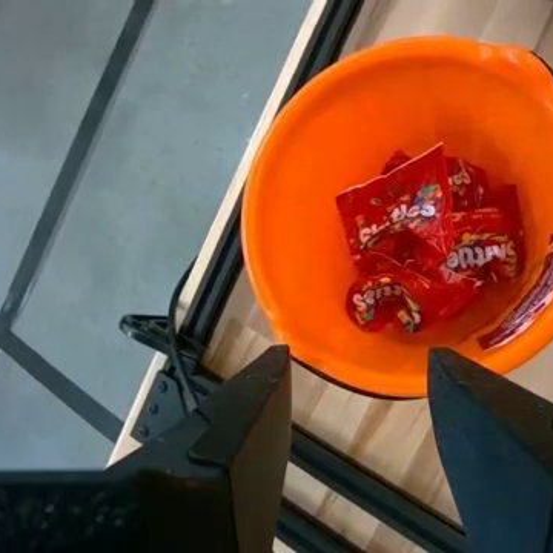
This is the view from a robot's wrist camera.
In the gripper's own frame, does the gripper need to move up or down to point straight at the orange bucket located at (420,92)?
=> up
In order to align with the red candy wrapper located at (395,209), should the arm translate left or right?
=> right
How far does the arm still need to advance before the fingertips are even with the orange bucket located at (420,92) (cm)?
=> 18.1 cm
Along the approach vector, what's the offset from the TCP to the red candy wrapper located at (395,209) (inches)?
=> 7.7 in
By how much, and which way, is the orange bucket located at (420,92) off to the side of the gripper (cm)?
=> 4.3 cm right
